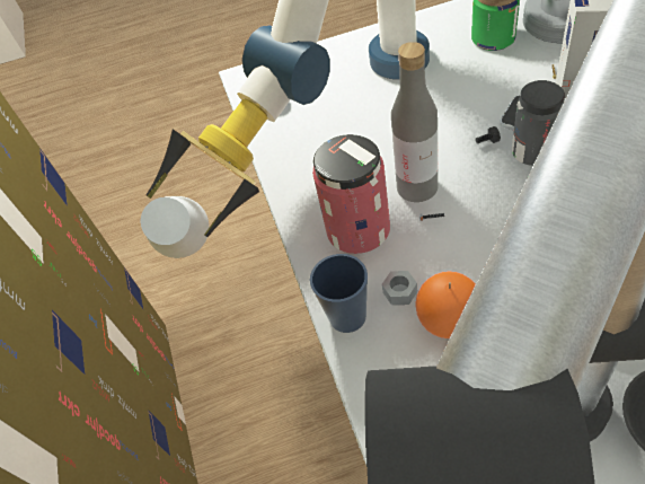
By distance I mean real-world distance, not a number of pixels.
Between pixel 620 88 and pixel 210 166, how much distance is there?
1.82 metres

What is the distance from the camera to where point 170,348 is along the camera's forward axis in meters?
1.59

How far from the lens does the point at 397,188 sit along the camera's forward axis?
2.925 ft

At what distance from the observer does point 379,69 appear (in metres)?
1.05

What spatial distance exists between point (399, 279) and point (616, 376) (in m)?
0.28

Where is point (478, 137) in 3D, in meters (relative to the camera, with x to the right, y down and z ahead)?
(0.232, -0.156, 0.920)

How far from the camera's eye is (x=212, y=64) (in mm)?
2303

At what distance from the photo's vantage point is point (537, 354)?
202 millimetres

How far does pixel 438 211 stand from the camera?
86.5 cm

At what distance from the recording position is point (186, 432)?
1.44m

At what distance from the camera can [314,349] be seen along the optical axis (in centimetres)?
152.9

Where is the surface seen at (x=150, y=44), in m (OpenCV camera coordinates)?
(-0.646, -0.744, 2.436)

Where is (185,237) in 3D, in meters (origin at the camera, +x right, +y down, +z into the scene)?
(-0.167, -0.005, 0.781)

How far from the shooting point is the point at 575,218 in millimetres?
214

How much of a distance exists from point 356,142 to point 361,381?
288mm

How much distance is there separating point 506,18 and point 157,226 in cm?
65.1
